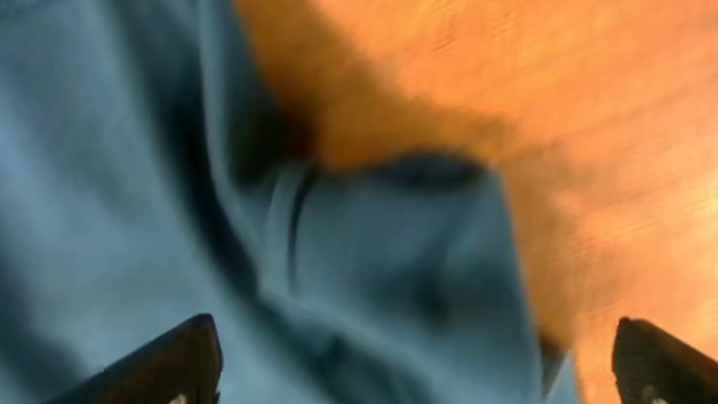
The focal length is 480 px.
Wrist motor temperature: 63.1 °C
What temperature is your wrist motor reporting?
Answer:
My wrist motor is reporting 63.1 °C.
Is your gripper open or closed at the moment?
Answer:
My gripper is open.
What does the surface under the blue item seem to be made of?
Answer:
It seems to be made of wood.
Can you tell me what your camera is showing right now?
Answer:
A blurry close-up shows crumpled blue fabric, possibly a garment, lying on an orange-brown wooden-looking surface, with two dark gripper fingertips at the bottom corners.
Gripper frame: the soft dark blue short-sleeved shirt located at [95, 123]'s up/down offset from the tool axis?
Answer:
Up: 1.2 centimetres
Determine the axial distance between the fingertips and the soft dark blue short-sleeved shirt located at [95, 123].
Answer:
9.6 centimetres
